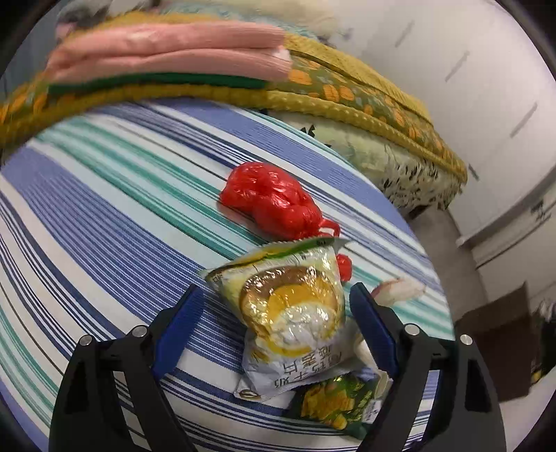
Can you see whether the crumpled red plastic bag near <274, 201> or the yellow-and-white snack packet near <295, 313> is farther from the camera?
The crumpled red plastic bag

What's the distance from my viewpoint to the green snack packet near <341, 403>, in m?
0.100 m

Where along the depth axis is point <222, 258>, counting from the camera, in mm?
144 mm

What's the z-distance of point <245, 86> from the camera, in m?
0.251 m

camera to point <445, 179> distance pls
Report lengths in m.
0.691 m

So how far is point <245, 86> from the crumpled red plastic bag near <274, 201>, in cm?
21.8 cm

